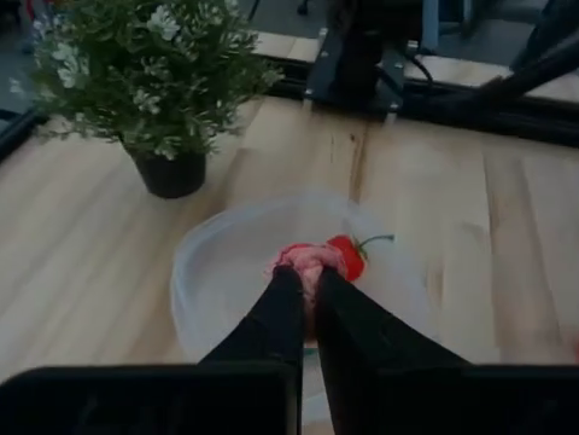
**Could you estimate how much farther the point at [528, 104] is from the camera than the point at [522, 274]?
Options: 8.3 cm | 14.9 cm**
14.9 cm

**distance from camera to the point at [445, 317]?
Options: 52.8 cm | 32.7 cm**
32.7 cm

**Could you tell me how far apart the point at [541, 349] and the point at [528, 104] really are?
Options: 33.4 cm | 71.7 cm | 7.2 cm | 15.5 cm**
33.4 cm

**Is it the point at [0, 129] or the point at [106, 48] that's farther from the camera?
Options: the point at [106, 48] | the point at [0, 129]**
the point at [0, 129]

**Tell me the distance between the point at [445, 317] and the point at [0, 129].
Options: 17.0 cm | 29.5 cm | 9.8 cm | 51.3 cm**
51.3 cm

